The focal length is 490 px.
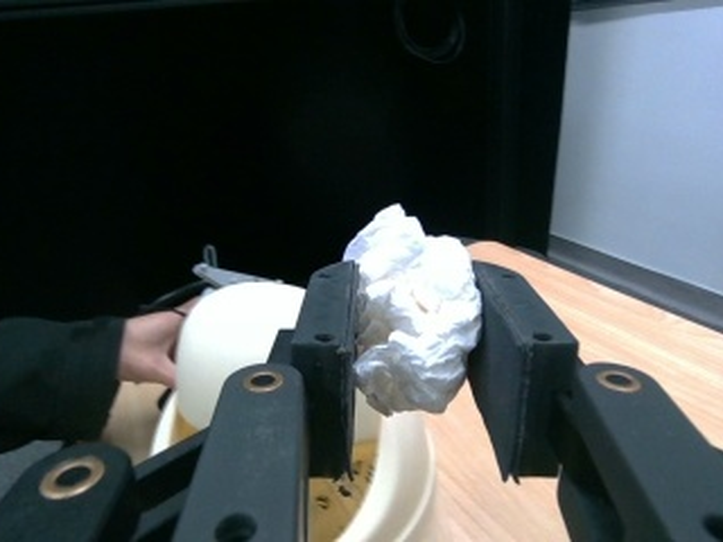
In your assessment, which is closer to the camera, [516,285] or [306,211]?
[516,285]

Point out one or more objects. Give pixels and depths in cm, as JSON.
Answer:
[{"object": "crumpled paper wad", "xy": [412, 310], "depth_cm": 9.4}]

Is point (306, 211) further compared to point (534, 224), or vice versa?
point (534, 224)

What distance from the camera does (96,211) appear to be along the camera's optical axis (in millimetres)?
1083

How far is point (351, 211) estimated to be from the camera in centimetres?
149.1

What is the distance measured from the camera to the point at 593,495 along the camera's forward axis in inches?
2.56

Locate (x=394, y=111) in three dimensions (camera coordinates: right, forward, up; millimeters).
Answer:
(99, 1467, 477)

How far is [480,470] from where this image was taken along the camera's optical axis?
38.2 centimetres

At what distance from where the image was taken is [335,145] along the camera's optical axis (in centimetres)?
139.6

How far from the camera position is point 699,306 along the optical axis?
1481 millimetres

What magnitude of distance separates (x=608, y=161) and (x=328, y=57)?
94.9cm

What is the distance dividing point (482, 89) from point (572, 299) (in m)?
1.186

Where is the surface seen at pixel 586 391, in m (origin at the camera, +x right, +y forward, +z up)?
(0.030, 0.065, -0.016)

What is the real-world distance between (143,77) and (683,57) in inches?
54.08

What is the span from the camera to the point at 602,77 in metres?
1.493

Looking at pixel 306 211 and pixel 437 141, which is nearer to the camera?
pixel 306 211

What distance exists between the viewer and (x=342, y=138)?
55.17 inches

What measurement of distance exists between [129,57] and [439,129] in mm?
903
